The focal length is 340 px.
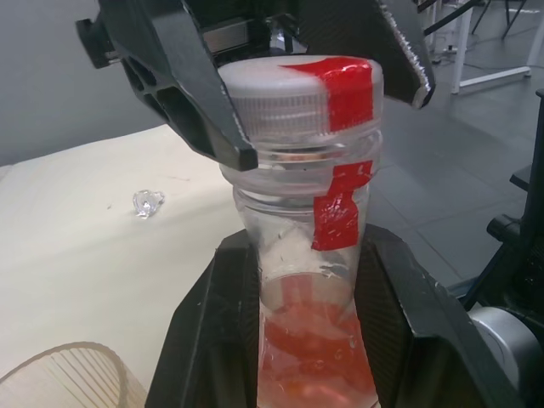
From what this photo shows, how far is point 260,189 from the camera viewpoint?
7.1cm

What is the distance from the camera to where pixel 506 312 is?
0.35 meters

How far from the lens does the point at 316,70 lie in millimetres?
61

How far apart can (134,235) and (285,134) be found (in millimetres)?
350

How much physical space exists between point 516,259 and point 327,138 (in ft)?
2.06

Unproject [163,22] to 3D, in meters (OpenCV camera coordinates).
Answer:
(-0.022, -0.035, 0.066)

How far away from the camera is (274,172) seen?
67 mm

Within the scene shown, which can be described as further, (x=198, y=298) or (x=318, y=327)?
(x=318, y=327)

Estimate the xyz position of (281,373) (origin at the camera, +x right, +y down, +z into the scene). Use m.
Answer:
(0.002, 0.050, 0.095)

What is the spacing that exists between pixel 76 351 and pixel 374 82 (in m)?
0.17

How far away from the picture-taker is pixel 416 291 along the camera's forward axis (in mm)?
62

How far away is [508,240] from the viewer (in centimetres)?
54.3

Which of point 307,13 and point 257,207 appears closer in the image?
point 257,207

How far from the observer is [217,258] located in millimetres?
74

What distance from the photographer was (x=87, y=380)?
166 mm

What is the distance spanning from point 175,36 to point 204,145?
0.072 ft

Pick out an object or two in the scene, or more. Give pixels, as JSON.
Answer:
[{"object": "small clear stopper", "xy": [148, 202]}]

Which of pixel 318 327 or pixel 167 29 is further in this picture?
pixel 318 327
